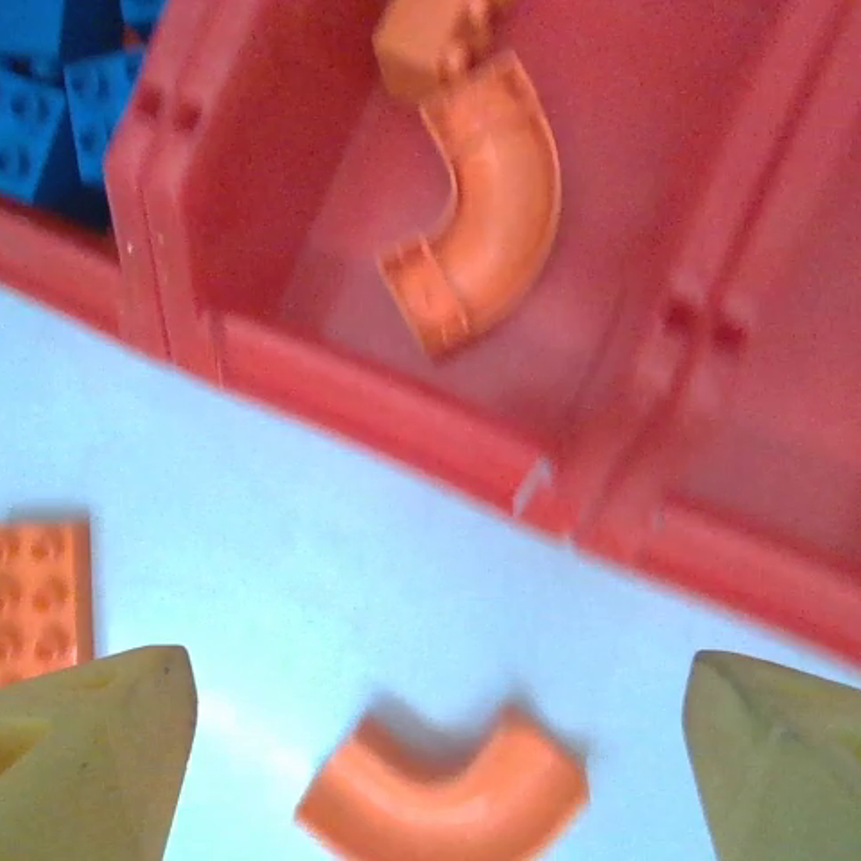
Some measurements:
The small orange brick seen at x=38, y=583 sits 18.5 centimetres from the gripper's fingertips.
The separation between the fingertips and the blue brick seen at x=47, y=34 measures 21.4 centimetres.
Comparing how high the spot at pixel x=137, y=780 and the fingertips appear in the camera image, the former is lower.
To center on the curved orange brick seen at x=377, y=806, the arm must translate left.
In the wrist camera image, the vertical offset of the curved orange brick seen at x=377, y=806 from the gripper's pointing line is 12.6 centimetres down.
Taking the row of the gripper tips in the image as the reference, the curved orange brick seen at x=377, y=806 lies below it.
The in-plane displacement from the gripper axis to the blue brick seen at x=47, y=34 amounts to 11.4 centimetres left and 8.4 centimetres up.
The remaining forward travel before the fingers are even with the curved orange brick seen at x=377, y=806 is 7.0 centimetres.
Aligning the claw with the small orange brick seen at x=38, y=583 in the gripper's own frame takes 13.0 centimetres left and 7.4 centimetres down.
